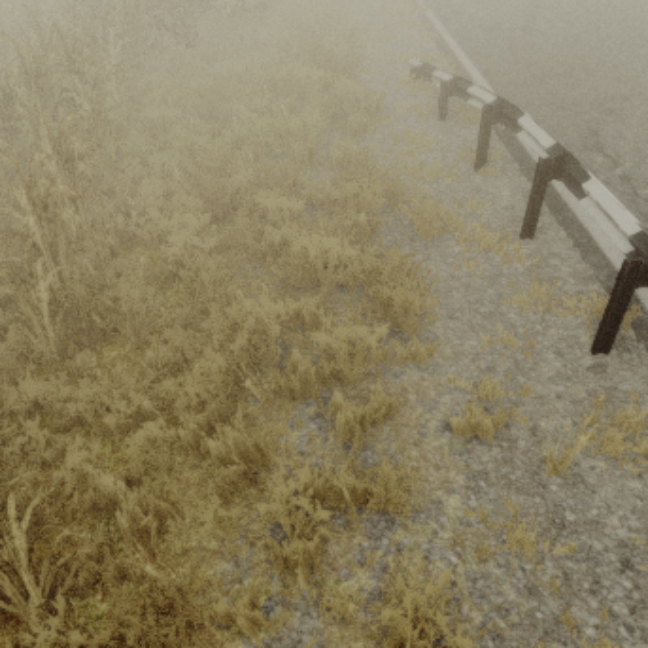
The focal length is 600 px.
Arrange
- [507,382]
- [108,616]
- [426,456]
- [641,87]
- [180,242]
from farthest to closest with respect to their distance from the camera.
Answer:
[641,87] > [180,242] > [507,382] > [426,456] > [108,616]

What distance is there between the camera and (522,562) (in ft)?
13.5

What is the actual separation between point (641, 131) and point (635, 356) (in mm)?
4905

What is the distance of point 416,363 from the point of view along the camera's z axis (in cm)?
556

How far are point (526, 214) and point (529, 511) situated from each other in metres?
3.72

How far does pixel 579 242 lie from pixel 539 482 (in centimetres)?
341

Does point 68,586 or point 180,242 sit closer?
point 68,586

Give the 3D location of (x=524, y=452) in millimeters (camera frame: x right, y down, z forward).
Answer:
(1444, 952, 4820)

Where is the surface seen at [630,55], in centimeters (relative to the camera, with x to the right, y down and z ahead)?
(549, -494, 1198)

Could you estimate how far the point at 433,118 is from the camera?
10.4 meters

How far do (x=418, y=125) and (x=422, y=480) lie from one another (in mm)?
7111

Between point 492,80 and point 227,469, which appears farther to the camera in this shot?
point 492,80

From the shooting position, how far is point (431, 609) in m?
3.56

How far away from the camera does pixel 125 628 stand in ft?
11.5

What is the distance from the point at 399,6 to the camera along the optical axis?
682 inches

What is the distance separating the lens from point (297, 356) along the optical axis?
16.7 feet

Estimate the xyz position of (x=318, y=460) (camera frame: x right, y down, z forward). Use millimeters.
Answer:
(-75, 1032, 4677)

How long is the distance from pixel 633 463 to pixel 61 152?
20.4 ft

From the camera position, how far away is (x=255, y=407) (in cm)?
515

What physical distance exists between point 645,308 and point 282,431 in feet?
11.8

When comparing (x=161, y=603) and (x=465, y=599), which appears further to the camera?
(x=465, y=599)

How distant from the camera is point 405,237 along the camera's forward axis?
24.0 ft

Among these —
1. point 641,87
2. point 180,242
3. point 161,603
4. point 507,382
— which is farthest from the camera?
point 641,87
